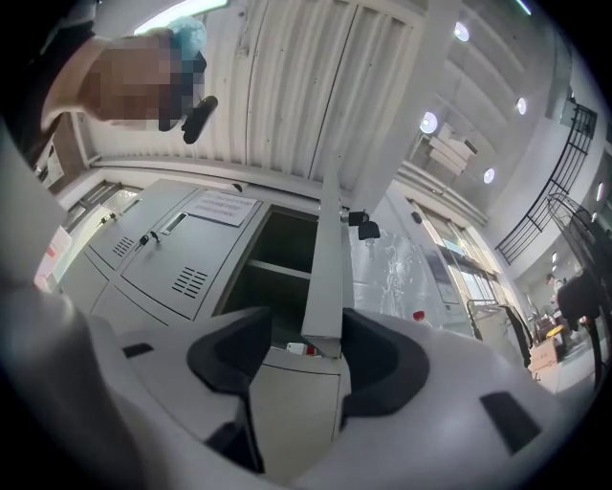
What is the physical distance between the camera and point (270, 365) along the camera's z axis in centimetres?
20.2

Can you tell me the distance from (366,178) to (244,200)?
1.148 metres

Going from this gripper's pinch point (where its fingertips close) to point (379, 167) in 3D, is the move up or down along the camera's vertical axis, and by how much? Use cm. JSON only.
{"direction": "up", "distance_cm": 67.3}

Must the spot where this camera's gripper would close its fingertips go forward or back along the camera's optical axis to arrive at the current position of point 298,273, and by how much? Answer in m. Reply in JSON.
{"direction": "forward", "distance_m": 0.304}

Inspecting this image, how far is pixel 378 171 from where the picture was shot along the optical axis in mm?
1106

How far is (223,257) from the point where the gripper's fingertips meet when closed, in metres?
0.299

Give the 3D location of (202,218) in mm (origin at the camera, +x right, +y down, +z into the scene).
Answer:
(-327, -67, 397)

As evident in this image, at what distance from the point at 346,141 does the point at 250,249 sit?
1367mm

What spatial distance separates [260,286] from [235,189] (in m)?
0.431

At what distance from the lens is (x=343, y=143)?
120.8cm

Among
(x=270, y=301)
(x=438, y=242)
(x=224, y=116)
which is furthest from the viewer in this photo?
(x=438, y=242)

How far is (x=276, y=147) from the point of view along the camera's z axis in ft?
4.357

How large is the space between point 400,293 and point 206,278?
0.608 metres

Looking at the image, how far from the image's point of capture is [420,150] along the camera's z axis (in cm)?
288.1

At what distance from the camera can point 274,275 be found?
40.8 centimetres

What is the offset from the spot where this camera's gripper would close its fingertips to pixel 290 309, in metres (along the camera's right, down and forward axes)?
(-0.054, 0.214, 0.414)

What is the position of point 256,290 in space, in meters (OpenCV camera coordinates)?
(-0.169, 0.174, 0.468)

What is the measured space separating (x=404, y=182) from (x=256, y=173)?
3.661 metres

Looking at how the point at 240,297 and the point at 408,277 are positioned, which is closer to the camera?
the point at 240,297

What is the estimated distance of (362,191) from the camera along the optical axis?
126.7 cm

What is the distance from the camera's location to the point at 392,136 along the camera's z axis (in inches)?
34.62

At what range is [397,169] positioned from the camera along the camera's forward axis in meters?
1.053

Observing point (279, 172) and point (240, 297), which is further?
point (279, 172)

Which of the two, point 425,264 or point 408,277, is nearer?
point 408,277

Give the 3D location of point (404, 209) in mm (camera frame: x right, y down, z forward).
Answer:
(1539, -480, 1970)

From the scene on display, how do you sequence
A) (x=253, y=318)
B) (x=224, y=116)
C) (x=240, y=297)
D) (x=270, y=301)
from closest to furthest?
(x=253, y=318)
(x=240, y=297)
(x=270, y=301)
(x=224, y=116)

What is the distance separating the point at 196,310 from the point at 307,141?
4.969 ft
